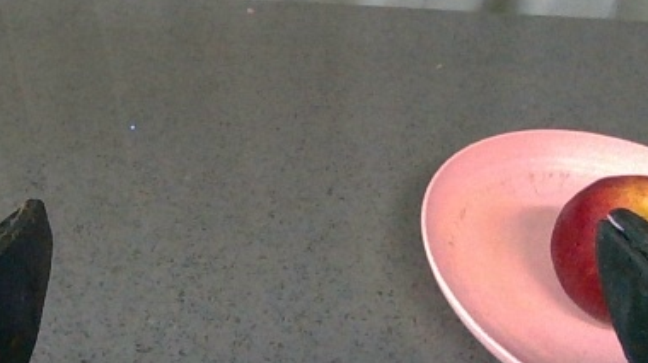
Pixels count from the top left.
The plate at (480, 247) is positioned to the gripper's right.
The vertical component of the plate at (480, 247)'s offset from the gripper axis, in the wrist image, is 226 millimeters down.
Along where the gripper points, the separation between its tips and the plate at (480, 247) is 234 millimeters.
